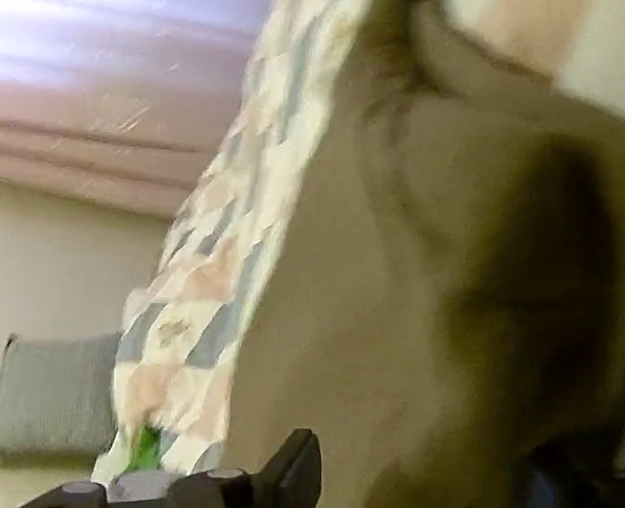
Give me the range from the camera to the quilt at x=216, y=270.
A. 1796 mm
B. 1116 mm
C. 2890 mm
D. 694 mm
B.
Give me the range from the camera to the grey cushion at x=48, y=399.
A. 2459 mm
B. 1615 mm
B.
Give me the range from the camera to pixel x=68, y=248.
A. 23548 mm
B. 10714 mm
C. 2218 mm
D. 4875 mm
C.
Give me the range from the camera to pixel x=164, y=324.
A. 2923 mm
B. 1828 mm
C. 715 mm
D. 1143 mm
D.
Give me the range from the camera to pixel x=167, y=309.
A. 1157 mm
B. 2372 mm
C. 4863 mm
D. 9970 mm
A.
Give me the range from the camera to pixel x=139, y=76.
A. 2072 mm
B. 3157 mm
A.
